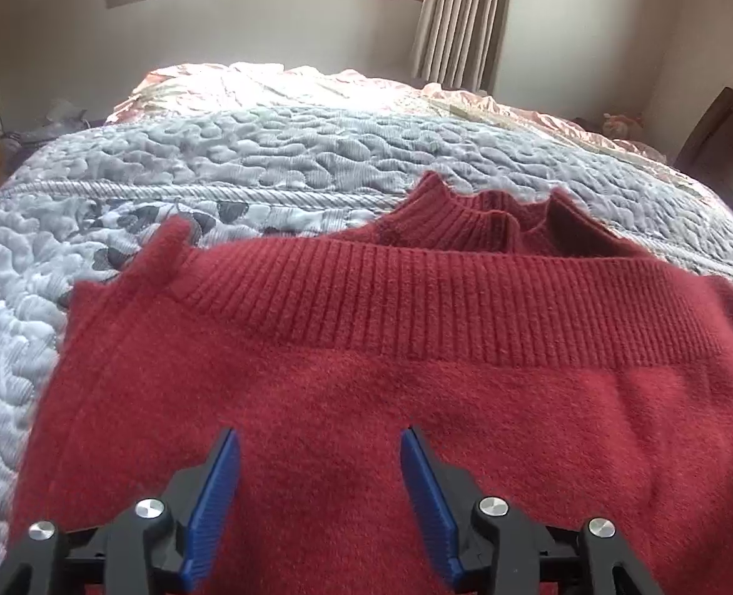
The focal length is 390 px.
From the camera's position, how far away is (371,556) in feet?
0.35

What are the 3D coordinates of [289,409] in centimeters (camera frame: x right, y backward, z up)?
(-2.9, -13.9, -4.2)

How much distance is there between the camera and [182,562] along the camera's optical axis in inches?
2.18

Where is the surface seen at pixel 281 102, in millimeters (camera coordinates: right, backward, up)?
(-197, -862, 496)

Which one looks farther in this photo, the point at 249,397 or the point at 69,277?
the point at 69,277

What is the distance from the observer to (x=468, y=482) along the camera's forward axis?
8.8 centimetres

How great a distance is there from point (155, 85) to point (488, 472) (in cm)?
123.7

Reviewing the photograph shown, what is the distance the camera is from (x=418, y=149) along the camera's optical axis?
28.2 cm

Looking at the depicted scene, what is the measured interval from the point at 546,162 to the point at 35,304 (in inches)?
14.85

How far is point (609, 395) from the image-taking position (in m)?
0.16

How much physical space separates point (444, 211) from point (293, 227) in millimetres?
93

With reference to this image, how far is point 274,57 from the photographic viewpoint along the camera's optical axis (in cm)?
139.4

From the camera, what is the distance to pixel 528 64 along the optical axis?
4.362 feet

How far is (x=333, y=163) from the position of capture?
0.26 meters

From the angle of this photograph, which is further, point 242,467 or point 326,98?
point 326,98

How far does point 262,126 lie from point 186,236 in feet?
0.54

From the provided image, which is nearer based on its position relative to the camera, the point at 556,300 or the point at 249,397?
the point at 249,397

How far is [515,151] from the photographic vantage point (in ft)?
0.95

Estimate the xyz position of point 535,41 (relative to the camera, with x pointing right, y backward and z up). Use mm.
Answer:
(747, -1251, 1093)

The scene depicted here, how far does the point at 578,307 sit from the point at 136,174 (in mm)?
309

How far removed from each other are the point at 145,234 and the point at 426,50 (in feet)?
4.91

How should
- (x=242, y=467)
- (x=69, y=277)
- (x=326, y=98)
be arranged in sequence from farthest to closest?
(x=326, y=98) > (x=69, y=277) > (x=242, y=467)

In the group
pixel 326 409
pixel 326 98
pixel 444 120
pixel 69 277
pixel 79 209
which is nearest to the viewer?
pixel 326 409
